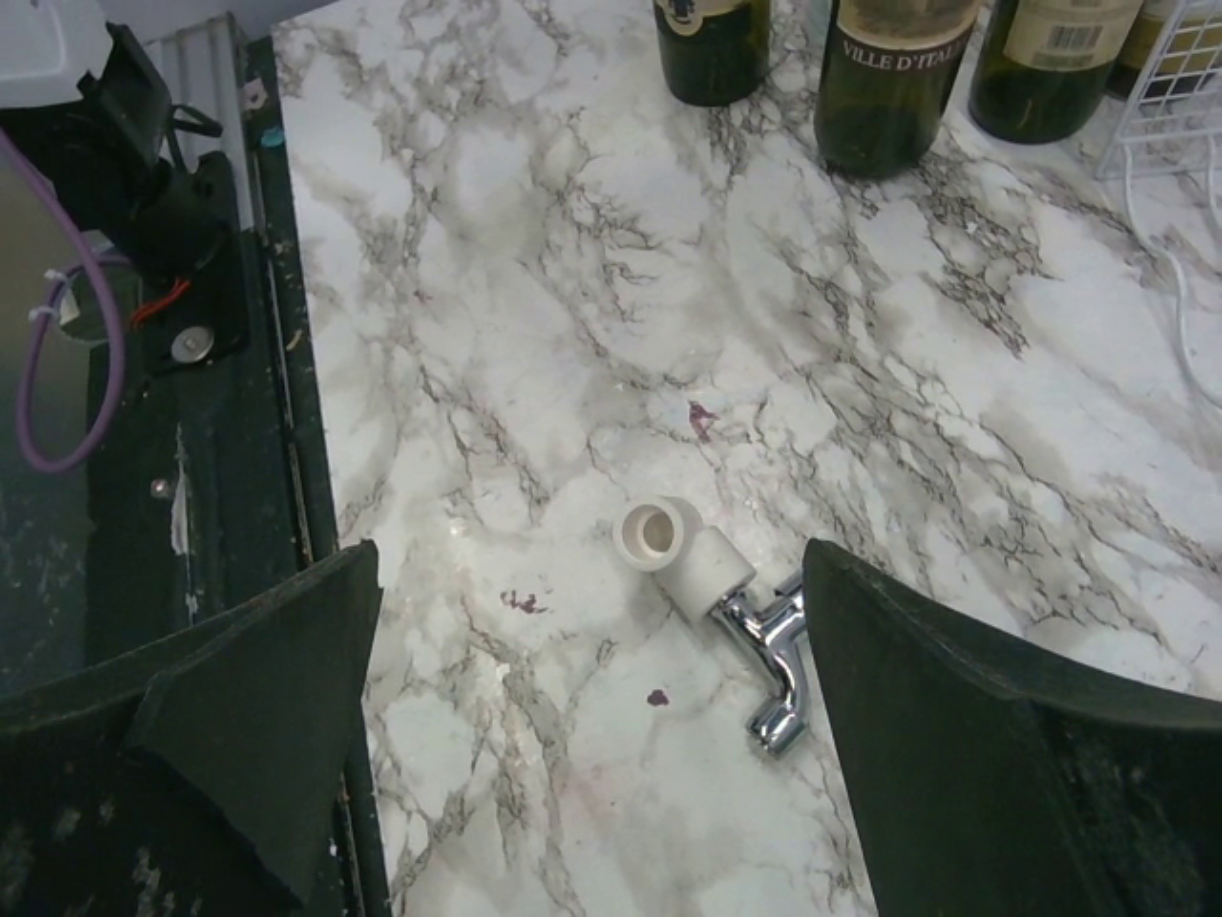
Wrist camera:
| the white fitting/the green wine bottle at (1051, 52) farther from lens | the green wine bottle |
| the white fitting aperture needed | 3.3 cm |
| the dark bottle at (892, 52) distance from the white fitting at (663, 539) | 27.2 cm |
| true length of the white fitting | 5.7 cm |
